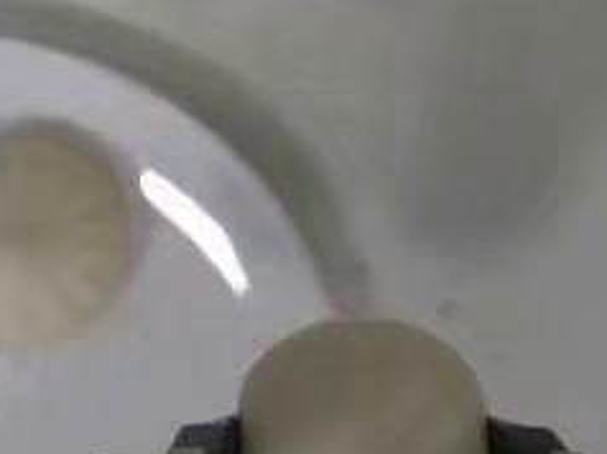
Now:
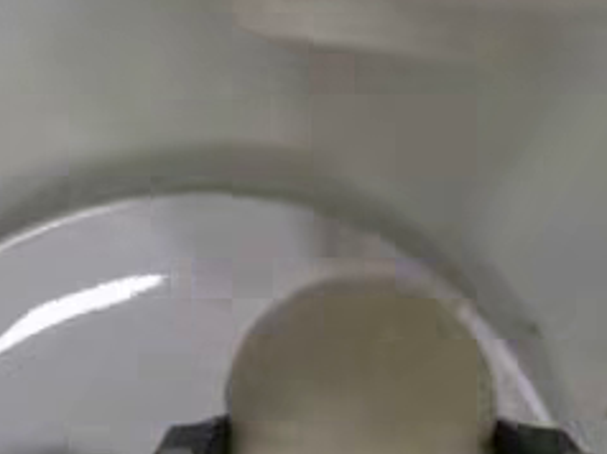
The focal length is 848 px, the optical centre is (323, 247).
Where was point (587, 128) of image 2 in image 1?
[457, 94]
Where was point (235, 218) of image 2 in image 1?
[70, 86]
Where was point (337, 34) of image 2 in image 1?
out of view
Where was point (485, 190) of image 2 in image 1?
[338, 127]
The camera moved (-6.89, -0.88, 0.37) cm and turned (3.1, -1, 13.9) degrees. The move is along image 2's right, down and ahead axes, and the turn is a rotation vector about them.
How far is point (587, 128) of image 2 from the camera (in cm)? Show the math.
Match in image 1: (457, 94)
Lens distortion: small
Corrected for the turn = (457, 94) rotated by (-3.1, 1, -13.9) degrees = (436, 111)
Parallax in x = 436 - 587 = -151 px
Pixels from centre = 436 - 323 = 113 px
Depth = (focal length · move right - pixels from centre · move ahead) / parallax = (848 · (-6.89) - 113 · 0.37) / (-151) = (-5842.72 - 41.81) / (-151) = -5884.53 / (-151) = 39.0 cm
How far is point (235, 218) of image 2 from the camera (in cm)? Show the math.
Match in image 1: (70, 86)
Lens distortion: small
Corrected for the turn = (70, 86) rotated by (-3.1, 1, -13.9) degrees = (62, 196)
Parallax in x = 62 - 235 = -173 px
Pixels from centre = 62 - 323 = -261 px
Depth = (focal length · move right - pixels from centre · move ahead) / parallax = (848 · (-6.89) - (-261) · 0.37) / (-173) = (-5842.72 - (-96.57)) / (-173) = -5746.15 / (-173) = 33.2 cm
